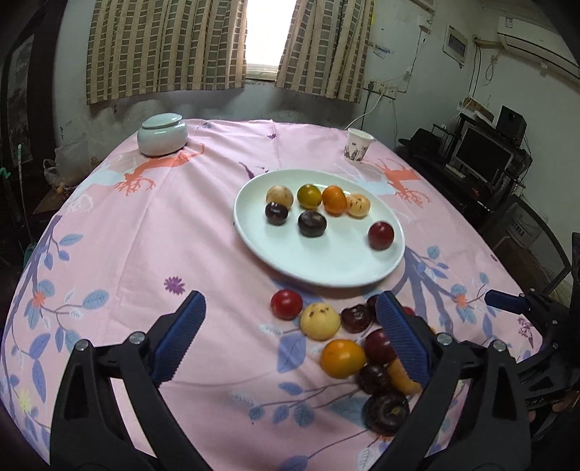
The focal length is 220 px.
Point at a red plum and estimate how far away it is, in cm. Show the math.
Position in the image: (381, 236)
Opposite edges: (378, 221), (384, 250)
Apparent span = sqrt((384 - 378)**2 + (250 - 221)**2) = 30 px
True span ~ 4.2 cm
Depth = focal length * true span / apparent span = 220 * 4.2 / 30 = 30.8 cm
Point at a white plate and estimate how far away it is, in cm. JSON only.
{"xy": [276, 250], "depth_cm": 28.5}
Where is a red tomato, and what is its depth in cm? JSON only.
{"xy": [286, 304], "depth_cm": 21.0}
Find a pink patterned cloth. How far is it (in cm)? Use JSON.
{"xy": [145, 236], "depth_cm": 26.6}
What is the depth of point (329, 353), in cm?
17.3
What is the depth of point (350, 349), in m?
0.17
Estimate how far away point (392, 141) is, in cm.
132.6
